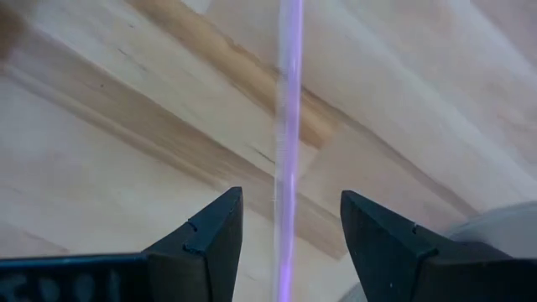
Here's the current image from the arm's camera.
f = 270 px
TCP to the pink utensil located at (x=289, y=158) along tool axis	0.03 m.
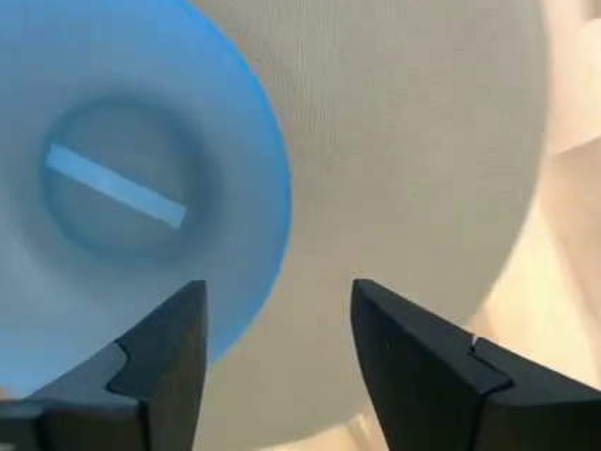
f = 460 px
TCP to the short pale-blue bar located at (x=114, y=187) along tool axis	0.14 m.
